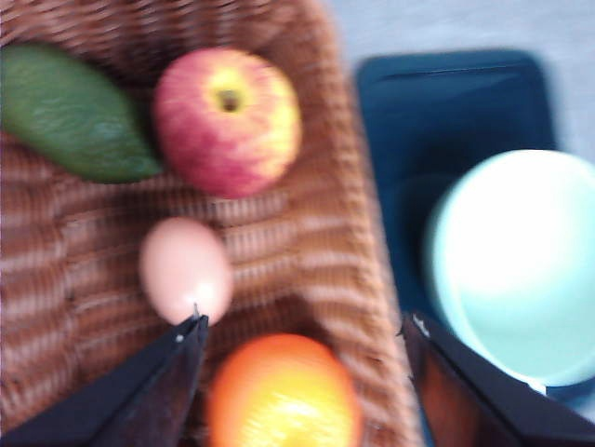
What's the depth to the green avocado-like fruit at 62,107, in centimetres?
18.8 centimetres.
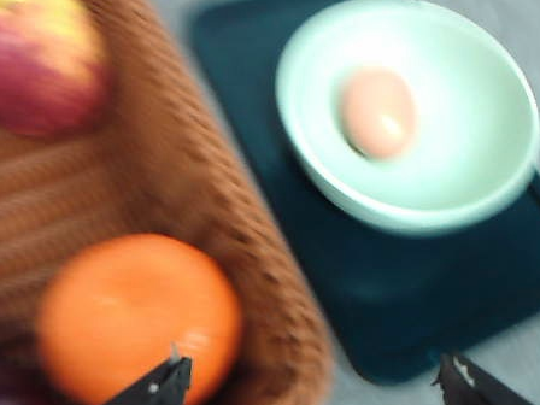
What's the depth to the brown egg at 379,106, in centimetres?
34.2 centimetres.
